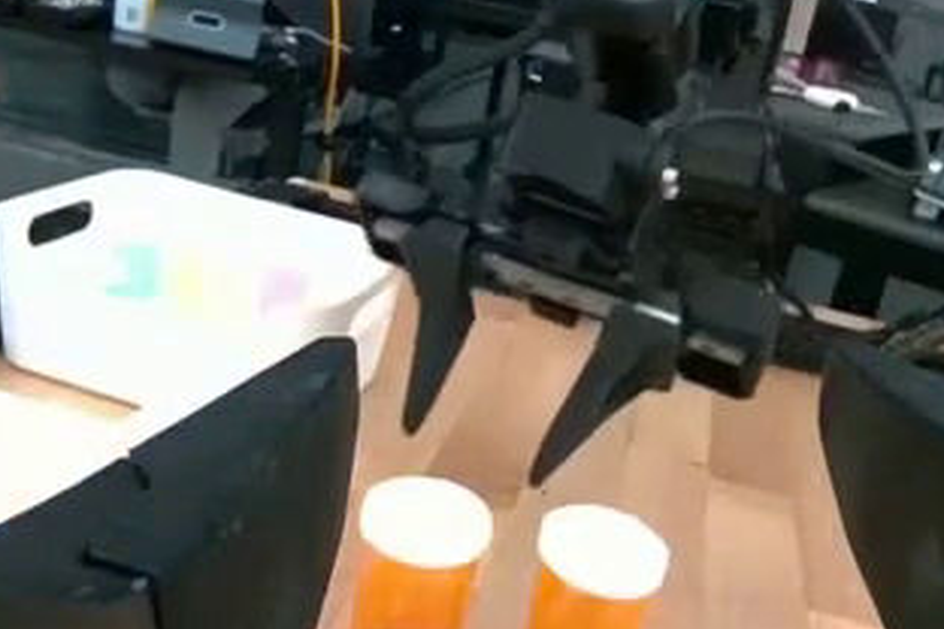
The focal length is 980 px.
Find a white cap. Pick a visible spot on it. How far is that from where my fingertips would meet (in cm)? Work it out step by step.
Where the fingertips would meet: at (593, 393), depth ≈ 11.0 cm
White cap: at (603, 548), depth ≈ 34.8 cm
Forward = object depth - fingertip depth = 34.8 - 11.0 = 23.8 cm
Right of the fingertips ≈ 2.6 cm
Down from the fingertips ≈ 9.7 cm
Total distance = √(forward² + right² + down²) = √(23.8² + 2.6² + 9.7²) = 25.8 cm
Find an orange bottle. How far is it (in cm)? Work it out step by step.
Position in the image: (422, 515)
Edge pixels: (357, 586), (469, 596)
Size in pixels = √((469 - 357)² + (596 - 586)²) = 112 px
Physical size ≈ 3.9 cm
Depth = focal length × physical size / size in pixels = 980 × 3.9 / 112 = 34.1 cm
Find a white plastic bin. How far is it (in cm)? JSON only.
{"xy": [195, 276], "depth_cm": 60.3}
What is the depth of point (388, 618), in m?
0.34
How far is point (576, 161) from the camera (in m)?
0.38
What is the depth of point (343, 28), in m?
2.52
